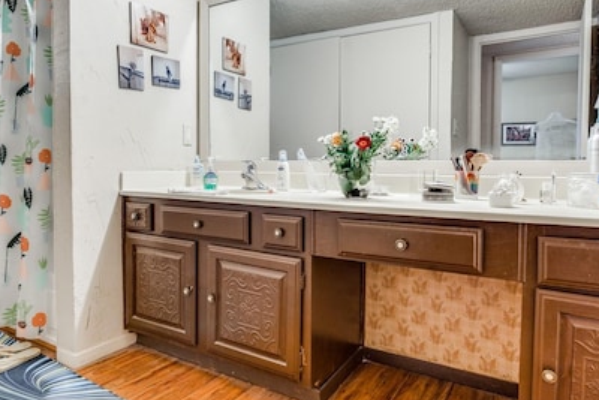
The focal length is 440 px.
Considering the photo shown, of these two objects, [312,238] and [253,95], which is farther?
[253,95]

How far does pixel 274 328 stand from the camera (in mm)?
1792

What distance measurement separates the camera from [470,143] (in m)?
1.96

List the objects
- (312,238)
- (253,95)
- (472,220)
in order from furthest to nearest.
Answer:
(253,95) → (312,238) → (472,220)

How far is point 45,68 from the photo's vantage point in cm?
200

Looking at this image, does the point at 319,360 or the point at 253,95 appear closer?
the point at 319,360

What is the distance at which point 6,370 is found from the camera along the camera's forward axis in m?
1.95

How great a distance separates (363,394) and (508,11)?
171 cm

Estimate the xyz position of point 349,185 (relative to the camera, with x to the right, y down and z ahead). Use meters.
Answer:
(0.19, -0.06, 1.81)

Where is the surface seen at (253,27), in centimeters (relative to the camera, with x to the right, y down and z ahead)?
(-26, -97, 242)

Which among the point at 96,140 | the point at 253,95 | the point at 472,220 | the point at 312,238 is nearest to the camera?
the point at 472,220

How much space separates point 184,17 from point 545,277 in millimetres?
2160

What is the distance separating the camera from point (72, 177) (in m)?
1.92

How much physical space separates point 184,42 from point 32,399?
1914mm

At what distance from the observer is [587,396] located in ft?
4.36

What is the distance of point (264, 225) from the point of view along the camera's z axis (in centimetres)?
178

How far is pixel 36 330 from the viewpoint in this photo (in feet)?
7.09

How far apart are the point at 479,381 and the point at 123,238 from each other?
1.76 m

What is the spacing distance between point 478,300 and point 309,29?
1520 mm

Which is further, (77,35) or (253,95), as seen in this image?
(253,95)

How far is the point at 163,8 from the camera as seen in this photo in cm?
230

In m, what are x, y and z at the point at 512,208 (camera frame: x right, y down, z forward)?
(0.65, 0.02, 1.46)

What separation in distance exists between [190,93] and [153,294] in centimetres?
117
